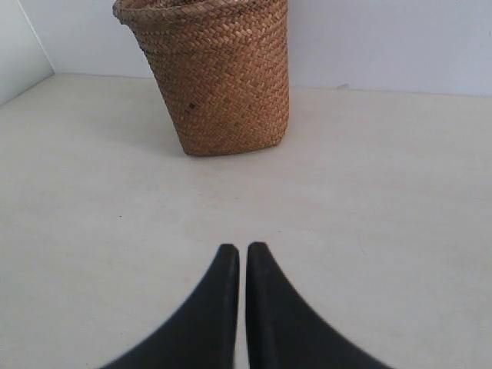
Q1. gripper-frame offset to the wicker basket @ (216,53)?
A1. The gripper should go 0.031 m to the left, 0.041 m up and 0.399 m forward.

